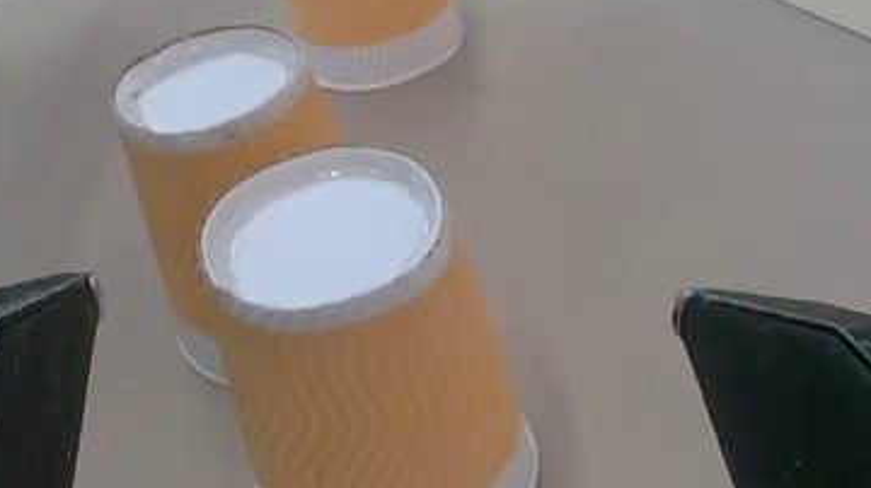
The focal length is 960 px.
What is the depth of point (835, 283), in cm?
26.7
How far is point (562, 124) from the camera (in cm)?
35.4
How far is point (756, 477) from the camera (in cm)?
8.8
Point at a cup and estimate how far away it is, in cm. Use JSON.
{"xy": [388, 433], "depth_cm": 19.7}
